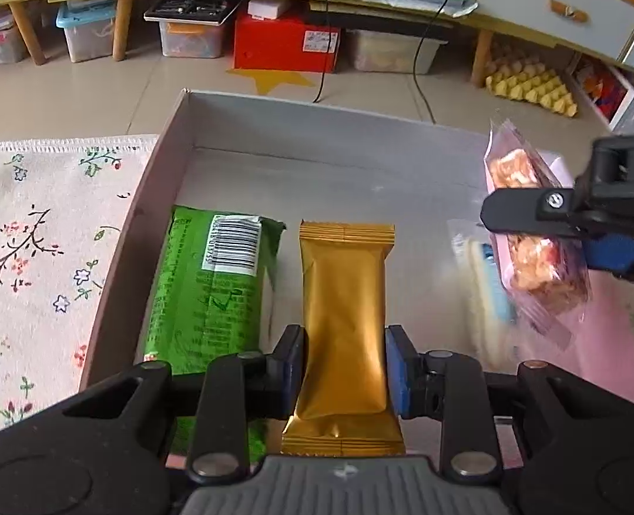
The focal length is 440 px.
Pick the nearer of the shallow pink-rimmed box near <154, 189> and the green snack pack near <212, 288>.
The green snack pack sits closer.
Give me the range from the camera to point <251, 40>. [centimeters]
Its depth is about 84.2 centimeters.
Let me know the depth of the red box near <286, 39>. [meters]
Looks like 0.845 meters.
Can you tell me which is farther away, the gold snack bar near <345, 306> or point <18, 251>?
Farther: point <18, 251>
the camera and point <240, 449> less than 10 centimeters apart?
Yep
